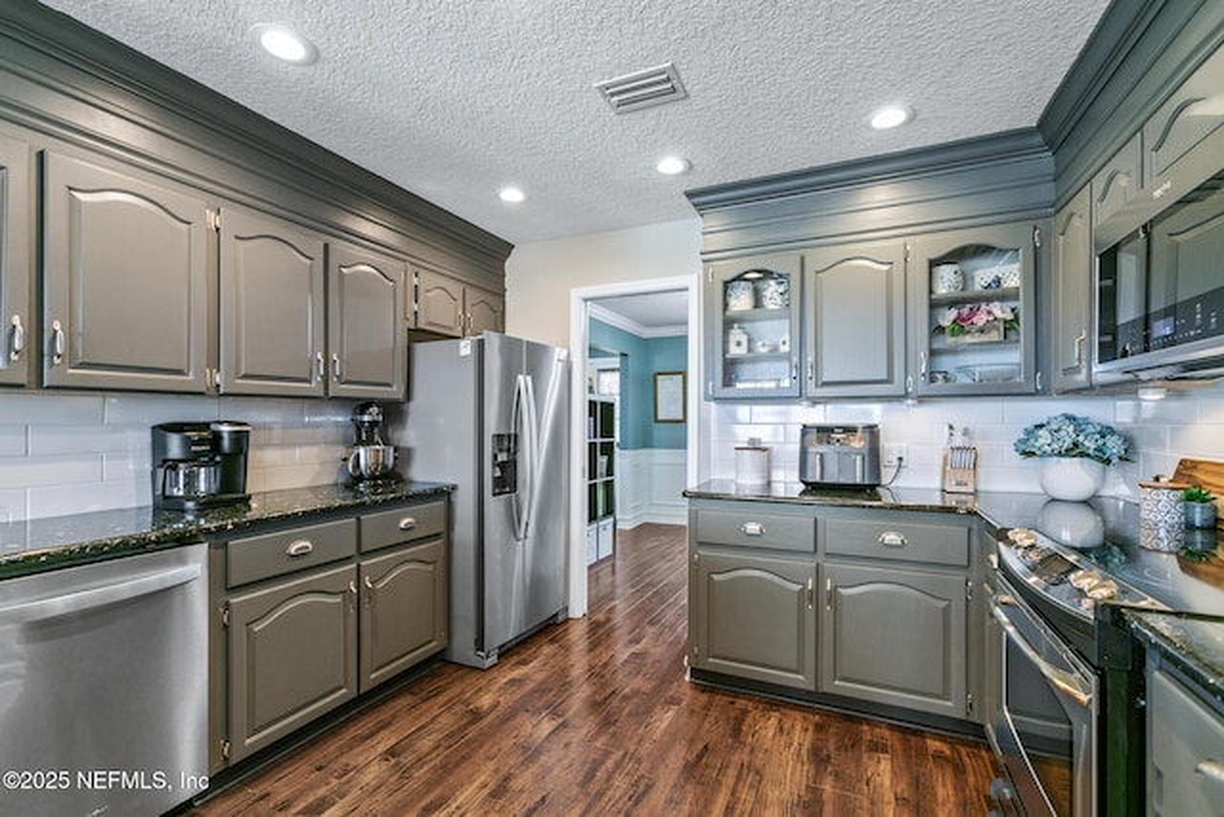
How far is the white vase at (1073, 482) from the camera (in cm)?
226.8
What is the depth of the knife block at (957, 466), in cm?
264.3
